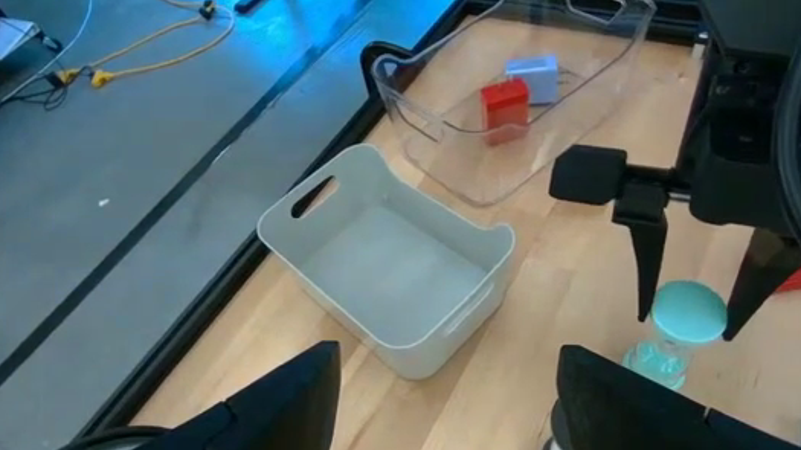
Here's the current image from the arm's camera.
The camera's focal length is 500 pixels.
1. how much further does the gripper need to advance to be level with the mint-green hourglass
18.6 cm
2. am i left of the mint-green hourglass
yes
